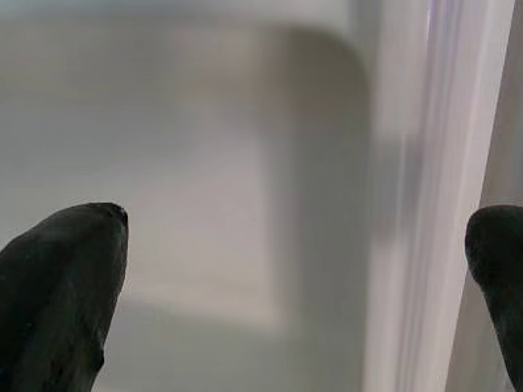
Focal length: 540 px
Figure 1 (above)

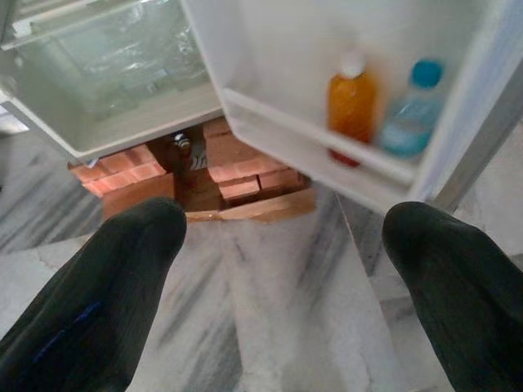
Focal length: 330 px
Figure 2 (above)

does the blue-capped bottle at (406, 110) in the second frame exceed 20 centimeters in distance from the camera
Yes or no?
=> Yes
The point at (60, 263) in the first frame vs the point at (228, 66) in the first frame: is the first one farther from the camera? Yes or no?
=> No
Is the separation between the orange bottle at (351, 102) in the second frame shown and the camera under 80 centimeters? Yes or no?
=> Yes
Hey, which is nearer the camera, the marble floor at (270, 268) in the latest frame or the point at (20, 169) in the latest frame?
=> The marble floor at (270, 268) in the latest frame
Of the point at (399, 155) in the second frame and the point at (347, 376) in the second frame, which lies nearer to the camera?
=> The point at (399, 155) in the second frame
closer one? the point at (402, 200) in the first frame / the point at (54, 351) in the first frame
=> The point at (54, 351) in the first frame
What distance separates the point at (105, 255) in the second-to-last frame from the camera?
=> 8.7 centimeters
